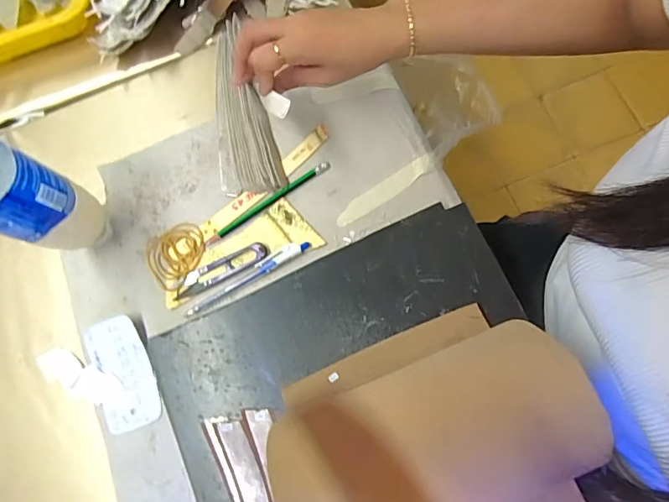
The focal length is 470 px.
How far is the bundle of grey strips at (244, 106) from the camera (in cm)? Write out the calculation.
Edges: (226, 19), (277, 190)
True size across the view ~ 18.9 cm
Apparent size = sqrt((277 - 226)**2 + (190 - 19)**2) = 178 px
Distance = focal length * true size / apparent size = 470 * 18.9 / 178 = 49.9 cm
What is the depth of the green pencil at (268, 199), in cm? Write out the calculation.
Edges: (205, 242), (329, 163)
True size across the view ~ 14.8 cm
Apparent size = sqrt((329 - 205)**2 + (242 - 163)**2) = 147 px
Distance = focal length * true size / apparent size = 470 * 14.8 / 147 = 47.3 cm
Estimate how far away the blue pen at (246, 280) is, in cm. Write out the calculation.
Edges: (186, 312), (309, 242)
True size across the view ~ 13.6 cm
Apparent size = sqrt((309 - 186)**2 + (312 - 242)**2) = 142 px
Distance = focal length * true size / apparent size = 470 * 13.6 / 142 = 45.0 cm
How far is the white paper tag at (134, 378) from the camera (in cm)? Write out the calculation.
Edges: (108, 318), (138, 428)
True size across the view ~ 10.7 cm
Apparent size = sqrt((138 - 108)**2 + (428 - 318)**2) = 114 px
Distance = focal length * true size / apparent size = 470 * 10.7 / 114 = 44.1 cm
